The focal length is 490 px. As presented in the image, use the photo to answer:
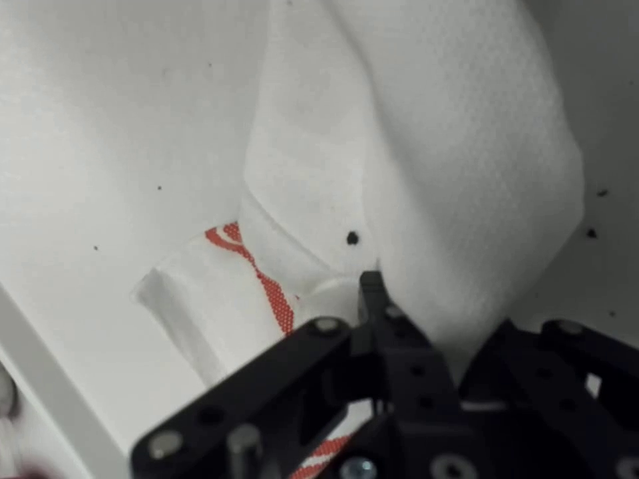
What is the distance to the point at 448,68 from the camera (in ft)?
0.37

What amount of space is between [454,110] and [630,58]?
0.164ft

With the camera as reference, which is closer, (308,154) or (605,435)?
(605,435)

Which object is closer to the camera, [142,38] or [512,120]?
[512,120]

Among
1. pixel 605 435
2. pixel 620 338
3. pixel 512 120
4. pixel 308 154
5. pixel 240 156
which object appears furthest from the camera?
pixel 240 156

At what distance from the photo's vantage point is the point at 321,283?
7.27 inches

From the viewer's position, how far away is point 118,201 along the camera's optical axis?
25.9cm

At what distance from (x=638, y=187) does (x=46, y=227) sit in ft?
1.02

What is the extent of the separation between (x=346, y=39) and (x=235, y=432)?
0.388 ft

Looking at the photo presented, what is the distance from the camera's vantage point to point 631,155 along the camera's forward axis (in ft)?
0.42

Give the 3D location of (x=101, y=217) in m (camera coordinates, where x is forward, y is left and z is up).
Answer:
(0.272, 0.121, 0.012)

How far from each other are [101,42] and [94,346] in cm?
19.2

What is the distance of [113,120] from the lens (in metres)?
0.24

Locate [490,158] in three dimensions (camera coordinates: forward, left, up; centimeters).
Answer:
(11.3, -3.9, 1.9)

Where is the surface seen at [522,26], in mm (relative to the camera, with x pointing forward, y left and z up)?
(108, -45, 47)

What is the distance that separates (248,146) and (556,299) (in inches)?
4.77

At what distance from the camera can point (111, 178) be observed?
0.841 feet

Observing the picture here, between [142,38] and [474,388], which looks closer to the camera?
[474,388]

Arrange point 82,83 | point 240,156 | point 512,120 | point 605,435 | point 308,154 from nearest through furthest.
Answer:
point 605,435
point 512,120
point 308,154
point 240,156
point 82,83

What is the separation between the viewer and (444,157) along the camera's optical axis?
0.12 m

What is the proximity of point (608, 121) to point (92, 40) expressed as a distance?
0.22 metres

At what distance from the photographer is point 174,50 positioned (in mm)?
206

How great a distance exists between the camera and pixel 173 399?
11.33 inches
